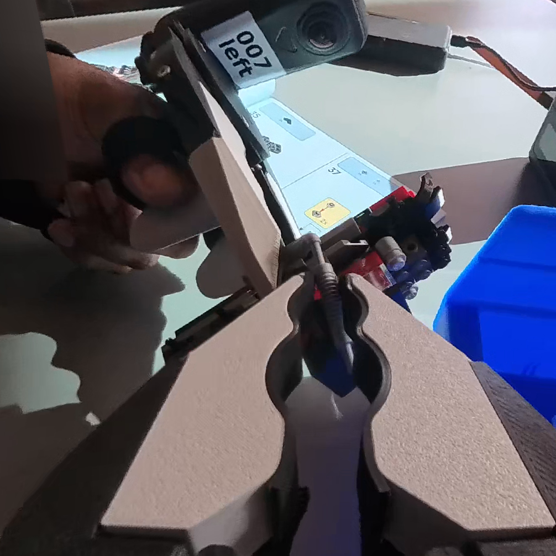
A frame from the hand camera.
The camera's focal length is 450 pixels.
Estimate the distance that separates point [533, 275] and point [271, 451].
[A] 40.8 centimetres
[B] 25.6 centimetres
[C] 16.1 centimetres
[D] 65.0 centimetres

[C]

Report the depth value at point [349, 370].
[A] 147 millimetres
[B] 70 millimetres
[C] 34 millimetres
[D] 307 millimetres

[A]

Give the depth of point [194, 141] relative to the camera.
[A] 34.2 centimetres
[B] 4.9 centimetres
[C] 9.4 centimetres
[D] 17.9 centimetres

[D]

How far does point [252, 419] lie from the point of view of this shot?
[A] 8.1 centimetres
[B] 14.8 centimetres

[A]

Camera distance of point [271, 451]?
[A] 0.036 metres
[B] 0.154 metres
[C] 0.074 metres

[C]

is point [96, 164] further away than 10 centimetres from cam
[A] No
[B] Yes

[B]

